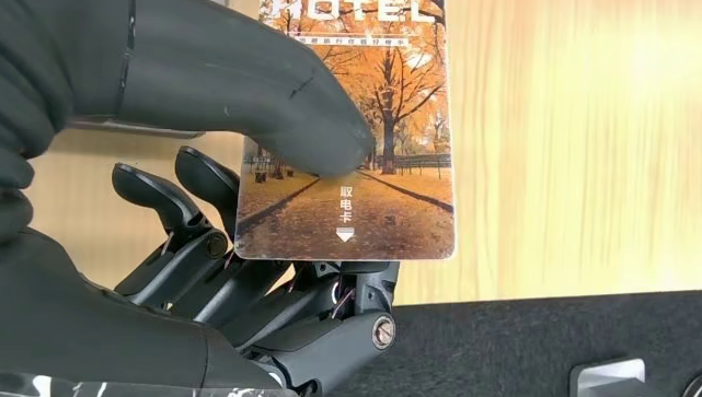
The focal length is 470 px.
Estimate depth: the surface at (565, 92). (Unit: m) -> ~0.264 m.
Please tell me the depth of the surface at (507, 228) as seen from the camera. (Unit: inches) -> ~9.7 in.
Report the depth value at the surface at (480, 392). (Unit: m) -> ~0.974 m.
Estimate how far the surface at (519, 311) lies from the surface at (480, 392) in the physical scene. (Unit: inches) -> ~7.6 in.
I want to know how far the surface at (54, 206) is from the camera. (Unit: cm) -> ~19.2 cm.
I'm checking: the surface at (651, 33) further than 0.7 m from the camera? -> No.
